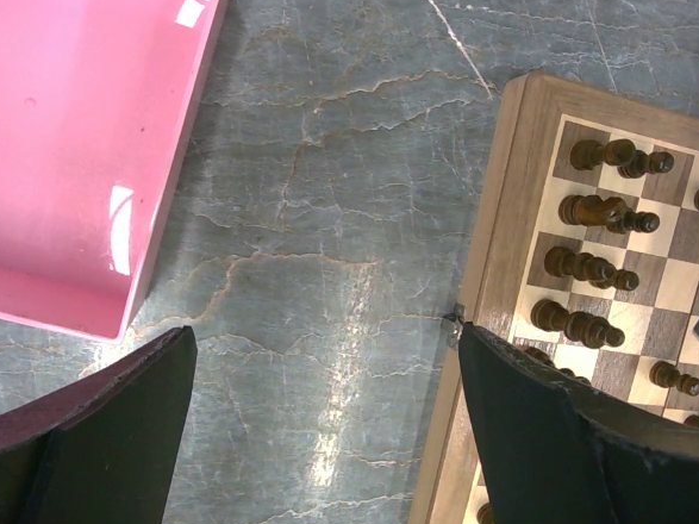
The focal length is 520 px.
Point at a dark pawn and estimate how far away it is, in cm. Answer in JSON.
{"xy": [590, 153], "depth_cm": 27.9}
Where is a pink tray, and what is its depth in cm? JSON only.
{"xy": [11, 92], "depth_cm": 23.7}
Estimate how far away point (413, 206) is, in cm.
29.3
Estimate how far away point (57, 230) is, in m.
0.250
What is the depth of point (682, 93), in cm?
32.0
